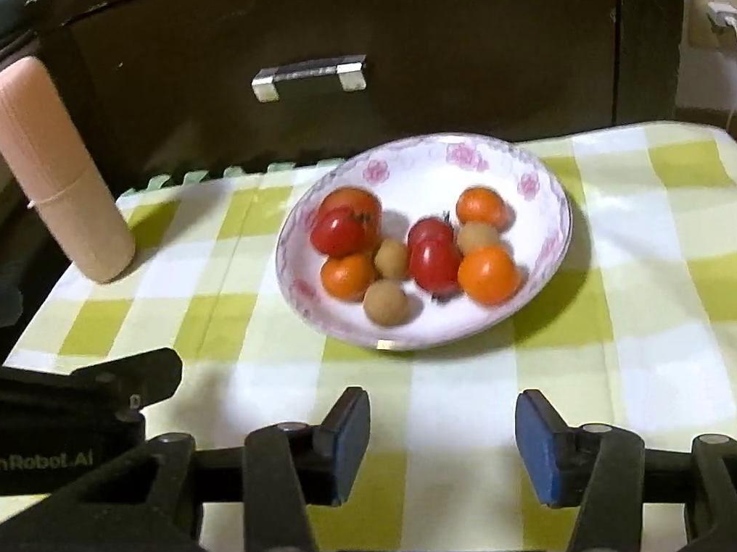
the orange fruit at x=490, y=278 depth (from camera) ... 29 centimetres.
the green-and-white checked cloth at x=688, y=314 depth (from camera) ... 28 centimetres.
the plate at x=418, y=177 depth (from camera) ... 39 centimetres.
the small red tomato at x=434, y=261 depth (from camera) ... 30 centimetres.
